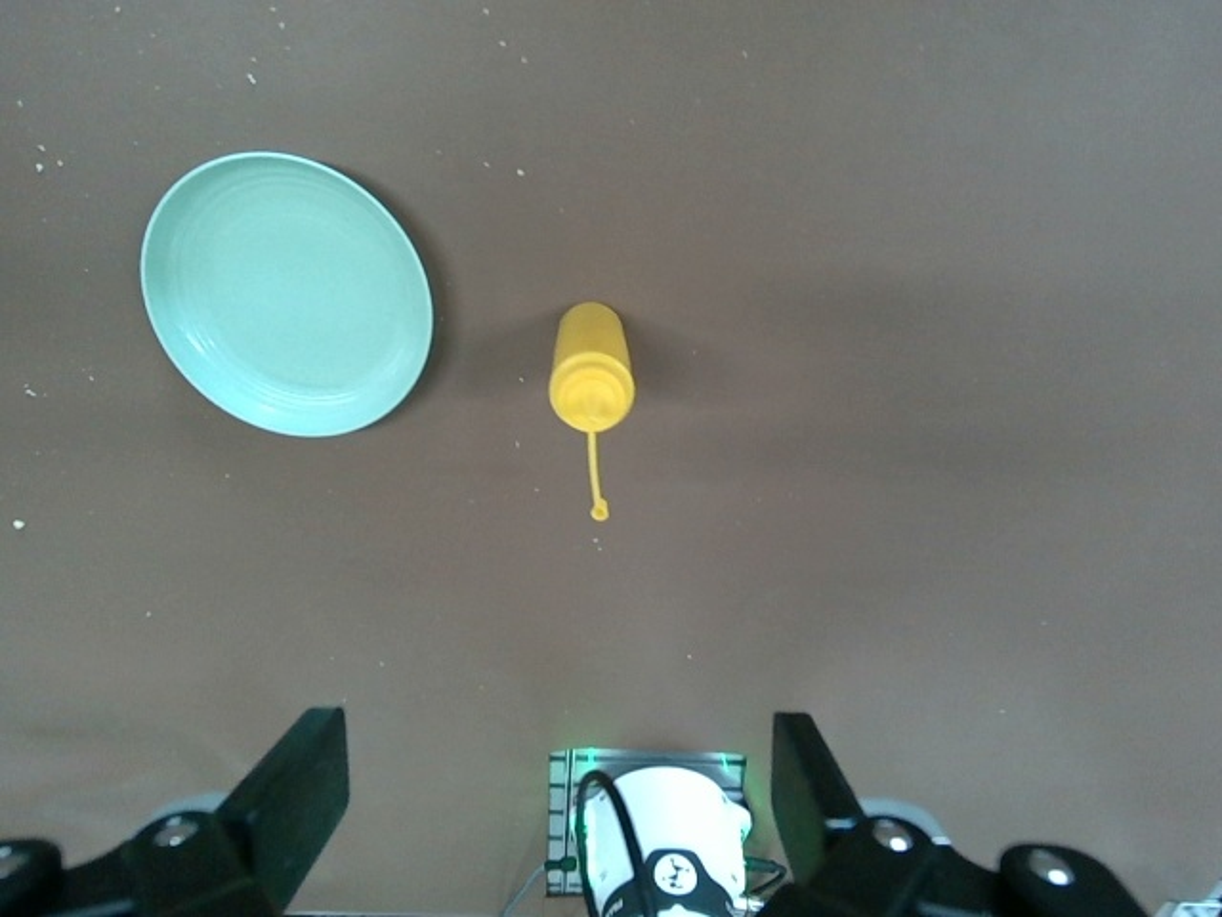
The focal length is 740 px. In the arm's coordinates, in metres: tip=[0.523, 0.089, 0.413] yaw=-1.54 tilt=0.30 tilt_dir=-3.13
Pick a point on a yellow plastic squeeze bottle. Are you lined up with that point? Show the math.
Yellow plastic squeeze bottle: pixel (592, 390)
Spot straight below the gripper: (591, 372)
Offset right in the image ≈ 0.001 m
Offset up in the image ≈ -0.009 m
Image right, in the arm's axes = (cos(yaw), sin(yaw)) = (cos(-1.54), sin(-1.54)) = (0.031, -1.000)
Image up, in the arm's axes = (-sin(yaw), cos(yaw)) = (1.000, 0.031)
Move = offset right × image right + offset up × image up = 0.001 × (0.031, -1.000) + (-0.009) × (1.000, 0.031) = (-0.009, -0.001) m
New position = tip + move = (0.523, 0.089) + (-0.009, -0.001) = (0.514, 0.088) m
Distance to move = √((-0.009)² + (-0.001)²) = 0.009 m
Lined up (within 0.02 m)? 0.009 < 0.02, so yes
